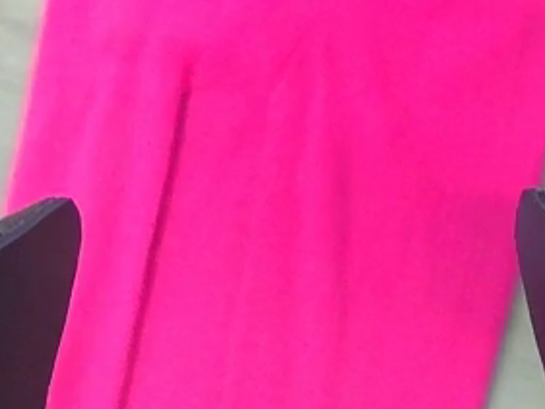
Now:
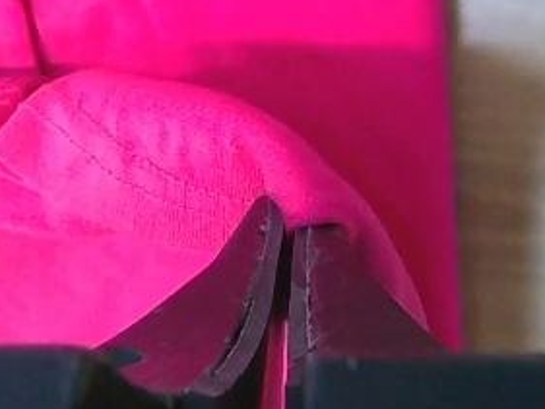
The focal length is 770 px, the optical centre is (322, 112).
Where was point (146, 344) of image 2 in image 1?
on the gripper
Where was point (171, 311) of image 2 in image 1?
on the gripper
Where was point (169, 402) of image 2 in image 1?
on the gripper
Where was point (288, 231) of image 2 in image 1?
on the gripper
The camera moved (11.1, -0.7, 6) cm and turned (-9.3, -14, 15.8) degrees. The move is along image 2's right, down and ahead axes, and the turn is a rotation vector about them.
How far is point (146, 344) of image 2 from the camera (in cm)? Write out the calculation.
In image 1: it moves with the camera, so can't triangulate
Depth ~ 7.7 cm
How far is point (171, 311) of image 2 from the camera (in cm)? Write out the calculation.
In image 1: it moves with the camera, so can't triangulate
Depth ~ 8.8 cm
